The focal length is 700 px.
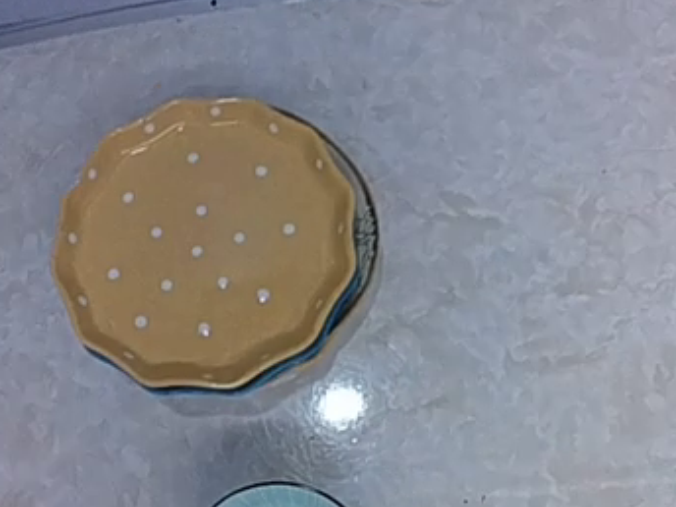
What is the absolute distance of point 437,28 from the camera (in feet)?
1.801

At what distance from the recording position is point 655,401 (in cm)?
44.2

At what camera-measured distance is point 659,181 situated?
19.50 inches

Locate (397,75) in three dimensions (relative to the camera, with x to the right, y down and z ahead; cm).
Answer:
(4.6, -14.0, 53.6)

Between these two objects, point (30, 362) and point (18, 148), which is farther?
point (18, 148)

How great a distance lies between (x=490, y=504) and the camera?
1.405 ft

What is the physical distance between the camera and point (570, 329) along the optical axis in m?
0.463

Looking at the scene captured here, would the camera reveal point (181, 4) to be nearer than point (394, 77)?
No

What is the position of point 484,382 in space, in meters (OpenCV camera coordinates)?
(0.098, 0.087, 0.455)

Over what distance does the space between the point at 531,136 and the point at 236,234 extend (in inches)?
9.33

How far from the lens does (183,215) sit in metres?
0.443

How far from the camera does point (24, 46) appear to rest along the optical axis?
1.872 ft

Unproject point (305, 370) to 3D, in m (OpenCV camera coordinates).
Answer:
(-0.022, 0.078, 0.464)

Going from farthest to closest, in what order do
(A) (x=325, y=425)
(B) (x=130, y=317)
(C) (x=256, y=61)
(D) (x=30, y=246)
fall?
(C) (x=256, y=61) > (D) (x=30, y=246) > (A) (x=325, y=425) > (B) (x=130, y=317)

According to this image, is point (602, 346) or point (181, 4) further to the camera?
point (181, 4)

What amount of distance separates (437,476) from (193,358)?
174mm

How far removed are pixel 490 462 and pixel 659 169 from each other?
0.261 meters

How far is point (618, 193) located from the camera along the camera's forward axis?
493mm

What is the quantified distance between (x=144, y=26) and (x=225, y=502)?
1.304 ft

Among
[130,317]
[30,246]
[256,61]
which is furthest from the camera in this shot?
[256,61]

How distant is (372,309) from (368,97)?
168 millimetres

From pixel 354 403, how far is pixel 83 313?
18.5 cm

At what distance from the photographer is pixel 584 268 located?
0.476 metres
